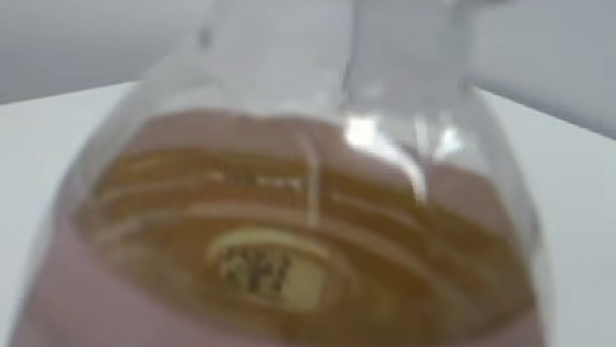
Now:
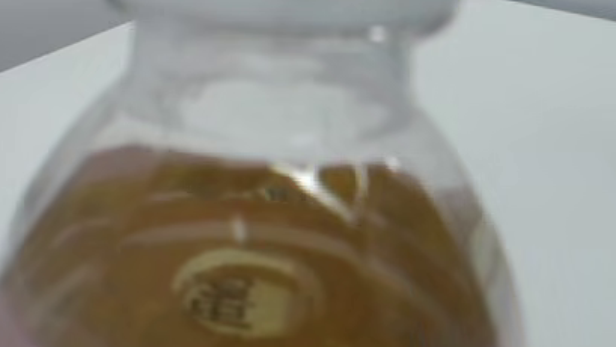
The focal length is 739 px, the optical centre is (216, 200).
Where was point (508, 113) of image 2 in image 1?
[556, 229]
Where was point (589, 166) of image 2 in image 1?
out of view
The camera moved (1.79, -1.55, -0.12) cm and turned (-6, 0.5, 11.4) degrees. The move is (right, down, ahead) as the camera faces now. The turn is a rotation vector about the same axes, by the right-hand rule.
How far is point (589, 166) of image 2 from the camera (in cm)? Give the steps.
Match in image 1: out of view, so can't triangulate
Depth by eye ≈ 36.6 cm
